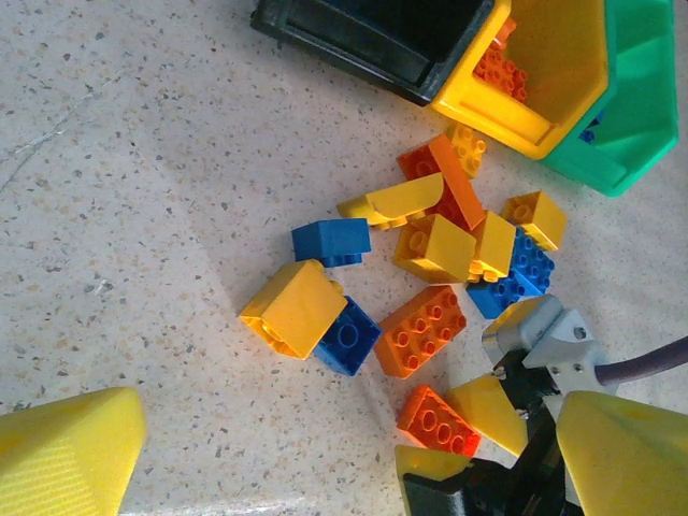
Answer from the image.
I'm aiming for the yellow brick located at [292, 306]: left or right from here?
=> left
how far forward along the gripper's axis is the blue brick located at [349, 338] relative to the finger tips
(in millimeters) Digits only.
=> 118
Is the gripper going to be short of the yellow brick located at [292, 306] even after moving 70 mm in the direction it points? True or false?
=> true
